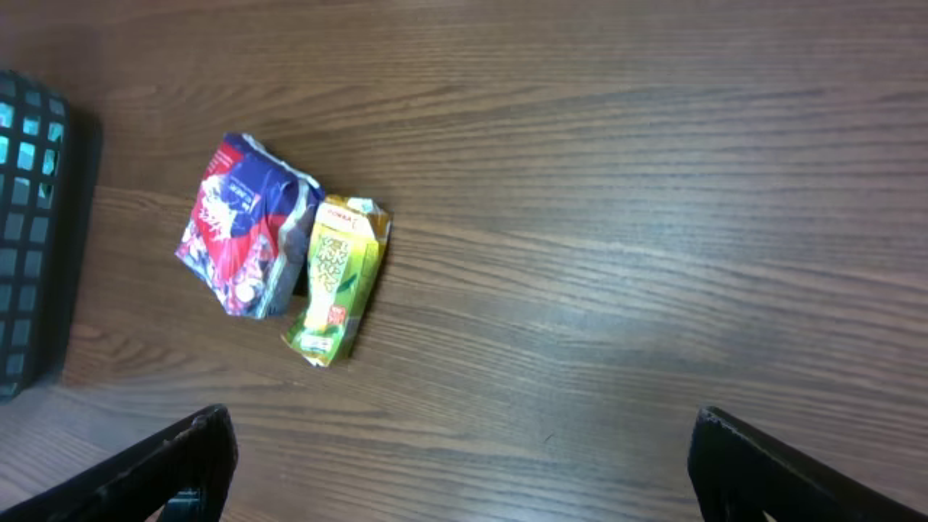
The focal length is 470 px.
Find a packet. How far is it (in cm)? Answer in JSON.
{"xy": [350, 237], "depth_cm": 38.3}
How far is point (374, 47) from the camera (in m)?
0.44
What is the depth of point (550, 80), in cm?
37.6
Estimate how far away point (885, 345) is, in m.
0.28
